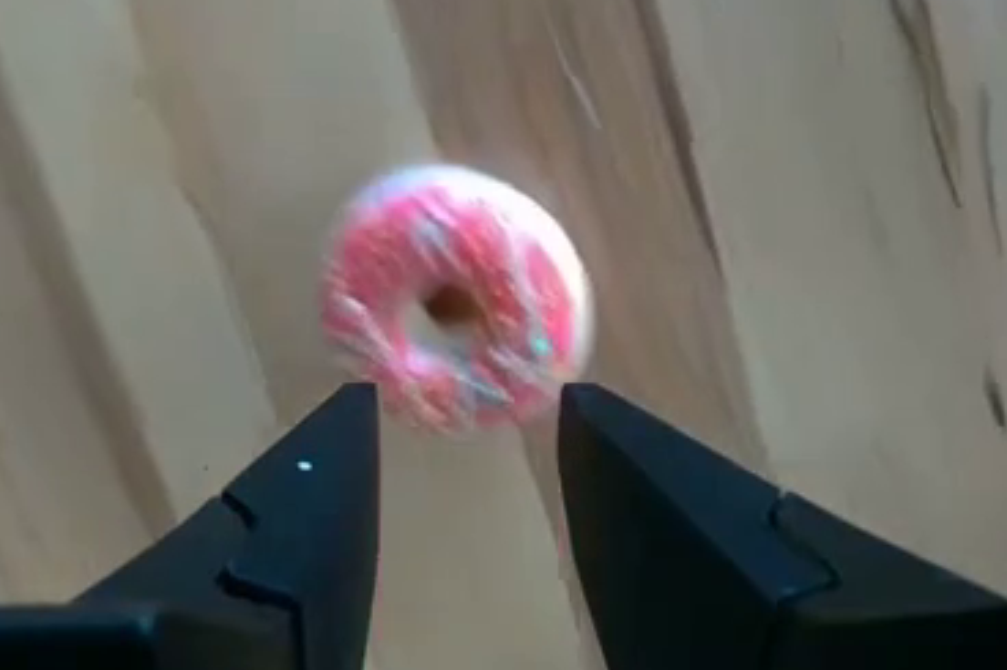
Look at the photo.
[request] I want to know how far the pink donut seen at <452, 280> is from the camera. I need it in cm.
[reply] 15.6 centimeters
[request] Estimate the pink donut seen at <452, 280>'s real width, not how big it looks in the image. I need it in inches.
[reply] 2.0 inches
